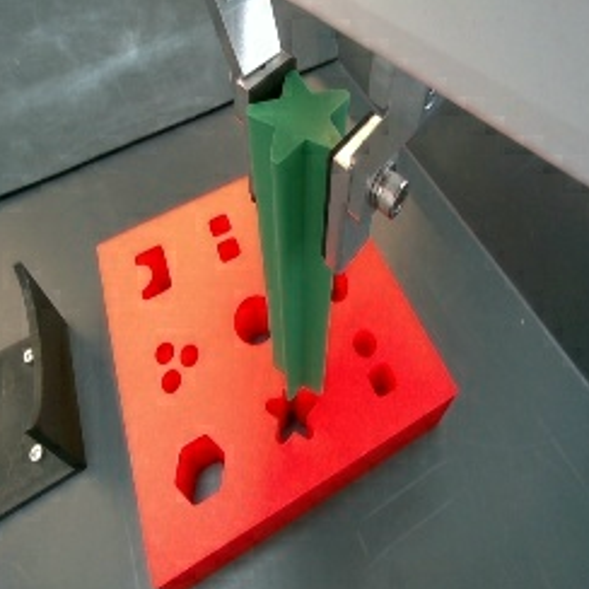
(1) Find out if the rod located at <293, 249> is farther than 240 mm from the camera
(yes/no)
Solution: no
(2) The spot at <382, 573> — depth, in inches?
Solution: 10.7 in
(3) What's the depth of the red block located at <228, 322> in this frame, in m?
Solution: 0.306 m
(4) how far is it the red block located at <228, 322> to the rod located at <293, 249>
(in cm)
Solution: 17.0 cm
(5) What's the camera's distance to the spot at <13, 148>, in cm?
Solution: 43.6 cm
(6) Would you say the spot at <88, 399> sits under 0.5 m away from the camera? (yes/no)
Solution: yes
